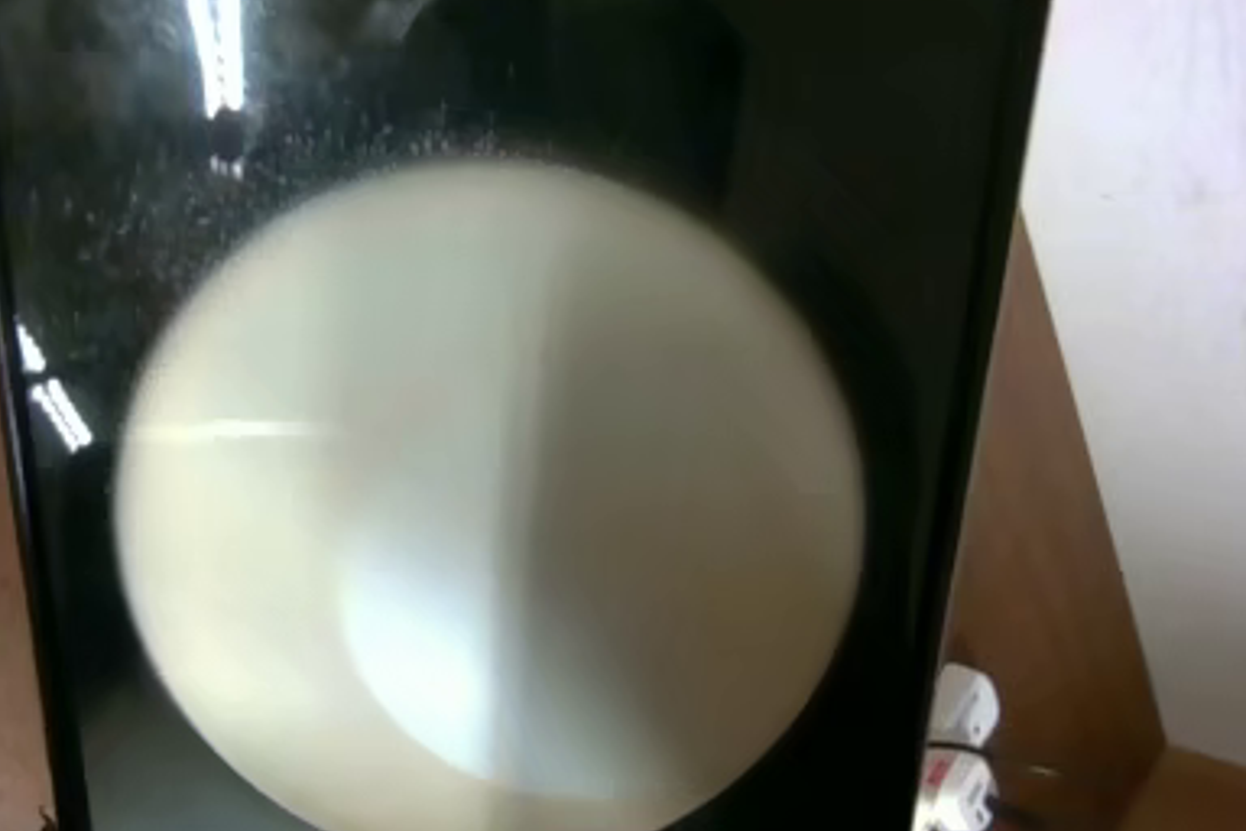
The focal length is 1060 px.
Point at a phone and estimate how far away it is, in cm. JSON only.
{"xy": [777, 95], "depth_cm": 7.9}
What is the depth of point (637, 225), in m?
0.082
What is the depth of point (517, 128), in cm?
7.9
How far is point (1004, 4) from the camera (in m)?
0.078
